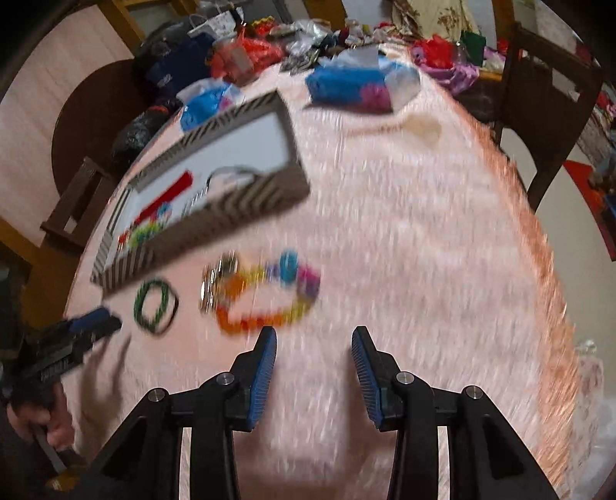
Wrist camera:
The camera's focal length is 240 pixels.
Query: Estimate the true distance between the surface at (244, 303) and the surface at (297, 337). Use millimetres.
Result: about 51 mm
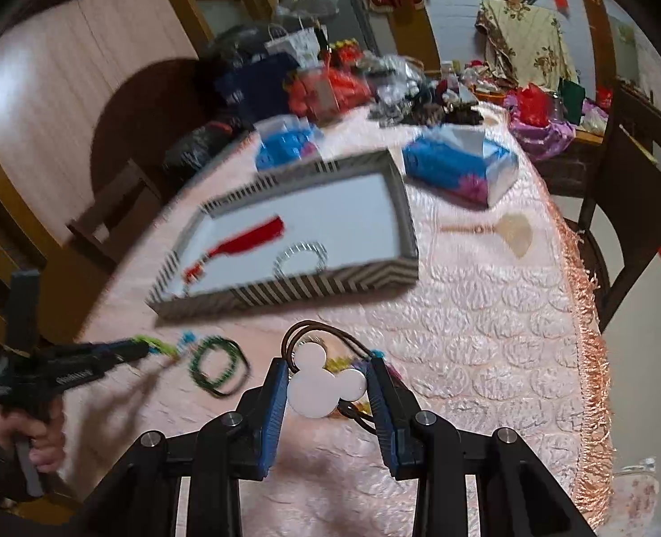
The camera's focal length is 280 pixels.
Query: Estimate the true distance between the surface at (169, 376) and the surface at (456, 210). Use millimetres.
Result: about 379 mm
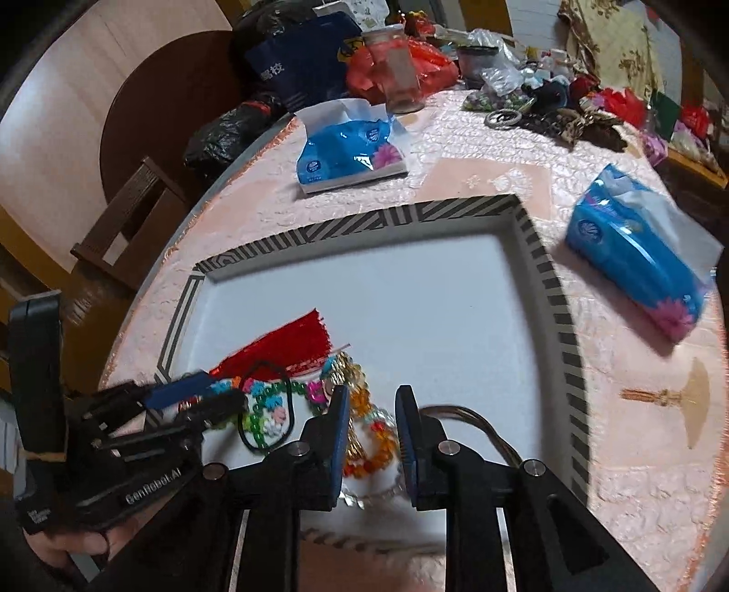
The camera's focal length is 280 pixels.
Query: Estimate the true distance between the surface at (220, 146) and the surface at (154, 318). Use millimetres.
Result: about 572 mm
